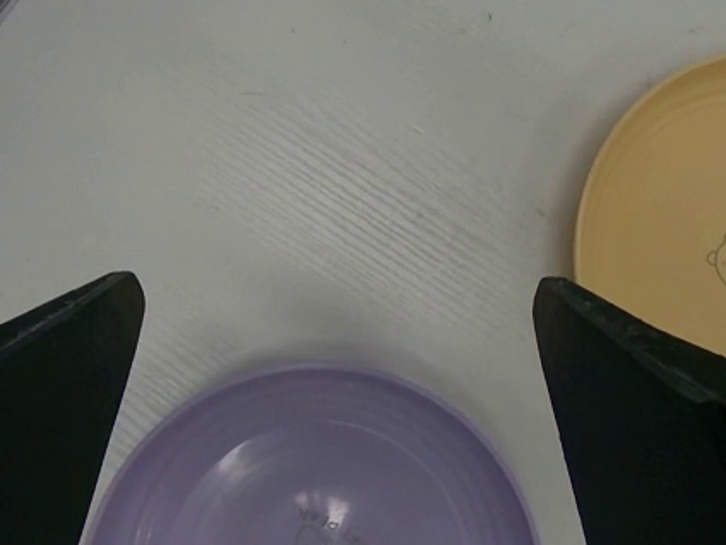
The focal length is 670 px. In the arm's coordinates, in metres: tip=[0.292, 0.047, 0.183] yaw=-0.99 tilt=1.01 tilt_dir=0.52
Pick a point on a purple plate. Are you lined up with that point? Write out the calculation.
Purple plate: at (307, 487)
Where the gripper would land if lowered straight down: (321, 292)
Offset right in the image ≈ -0.006 m
Offset up in the image ≈ -0.088 m
Image right, in the arm's axes = (cos(yaw), sin(yaw)) = (cos(-0.99), sin(-0.99)) = (0.549, -0.836)
Image up, in the arm's axes = (-sin(yaw), cos(yaw)) = (0.836, 0.549)
Move = offset right × image right + offset up × image up = -0.006 × (0.549, -0.836) + (-0.088) × (0.836, 0.549) = (-0.077, -0.043) m
Target = tip + move = (0.292, 0.047) + (-0.077, -0.043) = (0.215, 0.004) m
Distance to move = √((-0.077)² + (-0.043)²) = 0.088 m
Lined up (within 0.02 m)? 0.088 ≥ 0.02, so no
